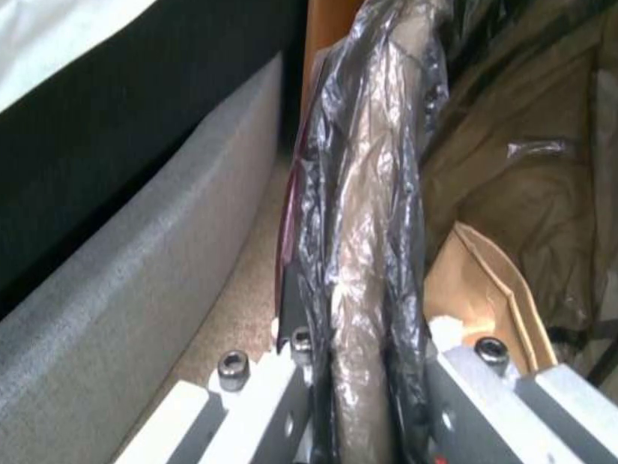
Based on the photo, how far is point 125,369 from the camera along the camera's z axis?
352mm

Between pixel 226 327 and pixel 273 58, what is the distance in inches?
11.89

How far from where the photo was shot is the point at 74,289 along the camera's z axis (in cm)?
28.3

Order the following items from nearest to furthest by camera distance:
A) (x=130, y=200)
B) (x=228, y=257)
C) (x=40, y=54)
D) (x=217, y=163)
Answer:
(x=40, y=54) < (x=130, y=200) < (x=217, y=163) < (x=228, y=257)

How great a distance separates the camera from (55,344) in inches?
10.58

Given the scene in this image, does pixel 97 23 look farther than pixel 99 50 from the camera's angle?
No

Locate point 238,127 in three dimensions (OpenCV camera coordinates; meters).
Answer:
(-0.087, -0.097, 0.461)

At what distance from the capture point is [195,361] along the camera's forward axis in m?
0.46

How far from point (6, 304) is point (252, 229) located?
363 mm

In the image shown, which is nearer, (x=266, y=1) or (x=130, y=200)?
(x=130, y=200)

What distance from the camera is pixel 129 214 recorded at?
0.33 metres

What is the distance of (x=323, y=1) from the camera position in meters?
0.53

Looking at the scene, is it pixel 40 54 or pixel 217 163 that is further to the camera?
pixel 217 163

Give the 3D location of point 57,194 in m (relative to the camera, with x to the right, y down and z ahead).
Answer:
(-0.177, -0.020, 0.259)

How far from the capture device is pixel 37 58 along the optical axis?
196mm

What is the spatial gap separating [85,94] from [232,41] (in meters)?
0.20

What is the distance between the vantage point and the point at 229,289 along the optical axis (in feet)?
1.72

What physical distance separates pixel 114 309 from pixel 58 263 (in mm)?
52

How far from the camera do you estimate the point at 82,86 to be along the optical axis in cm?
25.5

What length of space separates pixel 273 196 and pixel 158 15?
36.4cm

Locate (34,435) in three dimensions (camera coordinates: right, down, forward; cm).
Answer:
(-20.4, 11.3, 27.0)

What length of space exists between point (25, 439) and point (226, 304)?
0.27 meters

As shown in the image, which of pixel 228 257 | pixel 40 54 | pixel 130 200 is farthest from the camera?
pixel 228 257
